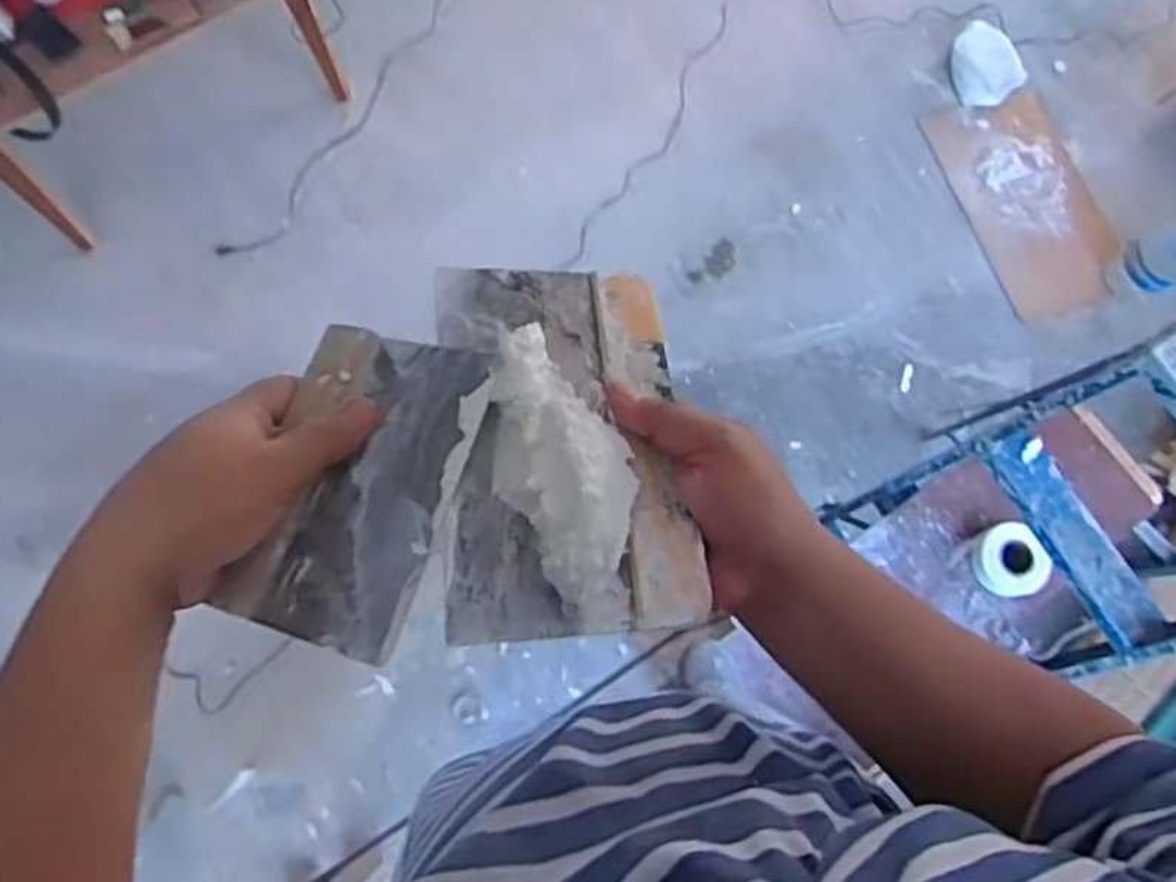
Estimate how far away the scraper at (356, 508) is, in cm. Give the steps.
Edge pixels: (413, 342), (298, 639)
Actual size ≈ 15.2 cm
Size in pixels = √((413 − 298)² + (639 − 342)²) = 318 px
Focal length ≈ 870 px
Distance = focal length × actual size / size in pixels = 870 × 15.2 / 318 = 41.6 cm
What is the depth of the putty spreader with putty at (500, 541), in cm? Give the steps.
Edge pixels: (568, 272), (568, 637)
Actual size ≈ 17.4 cm
Size in pixels = 637 − 272 = 365 px
Distance = focal length × actual size / size in pixels = 870 × 17.4 / 365 = 41.5 cm
